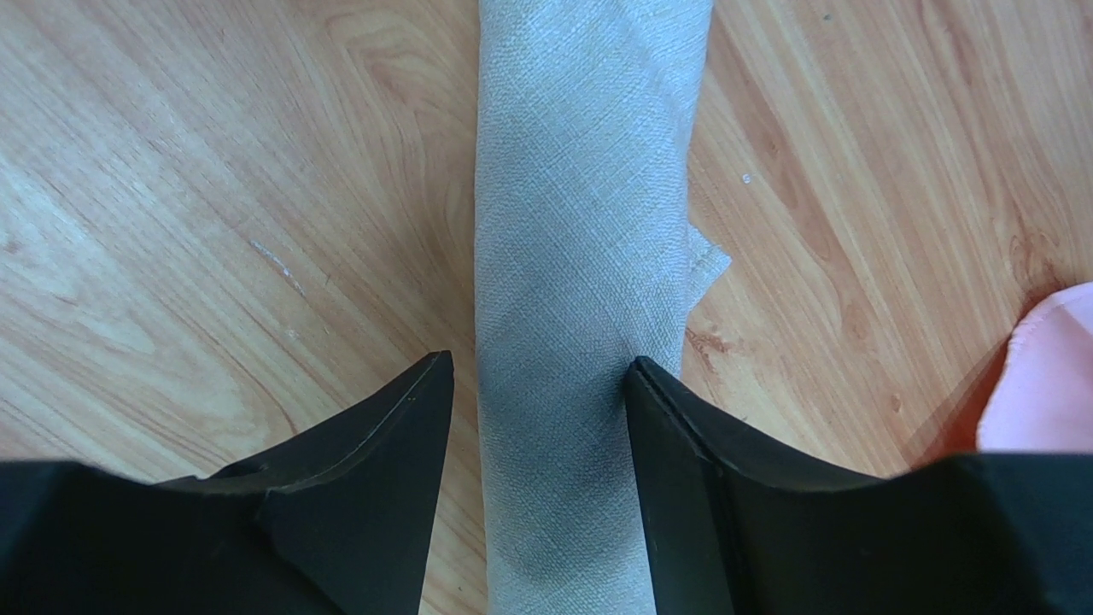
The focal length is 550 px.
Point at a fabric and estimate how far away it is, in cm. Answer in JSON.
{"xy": [598, 267], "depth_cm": 13.6}
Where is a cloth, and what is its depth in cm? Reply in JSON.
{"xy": [1037, 415], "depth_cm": 25.2}
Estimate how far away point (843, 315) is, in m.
0.223
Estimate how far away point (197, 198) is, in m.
0.134
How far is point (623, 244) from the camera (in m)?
0.138
